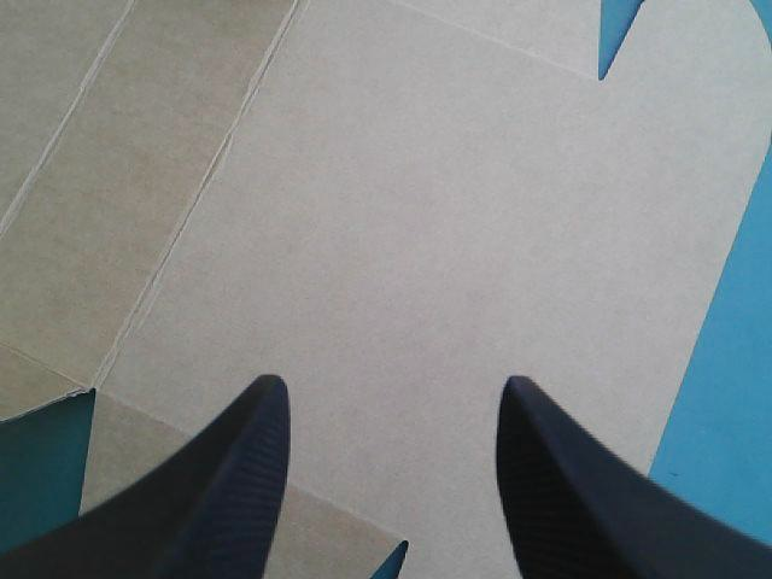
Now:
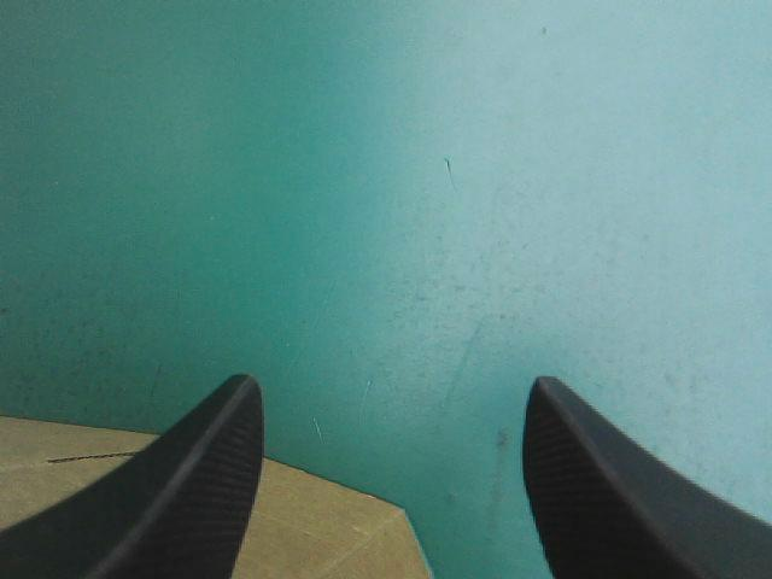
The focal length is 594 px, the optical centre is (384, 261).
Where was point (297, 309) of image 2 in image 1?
out of view
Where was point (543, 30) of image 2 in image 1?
out of view
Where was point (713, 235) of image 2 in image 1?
out of view
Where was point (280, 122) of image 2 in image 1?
out of view
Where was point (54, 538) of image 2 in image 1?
on the gripper
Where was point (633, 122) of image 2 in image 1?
out of view
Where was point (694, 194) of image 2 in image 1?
out of view
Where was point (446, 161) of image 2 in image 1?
out of view
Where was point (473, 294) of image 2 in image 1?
out of view
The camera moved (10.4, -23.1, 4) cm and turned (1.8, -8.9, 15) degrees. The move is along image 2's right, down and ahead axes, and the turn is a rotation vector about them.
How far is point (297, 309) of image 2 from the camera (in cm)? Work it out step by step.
Same point in image 1: out of view, so can't triangulate
Depth by eye ≈ 33.0 cm
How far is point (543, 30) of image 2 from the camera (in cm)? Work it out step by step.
Same point in image 1: out of view, so can't triangulate
Depth by eye ≈ 32.3 cm
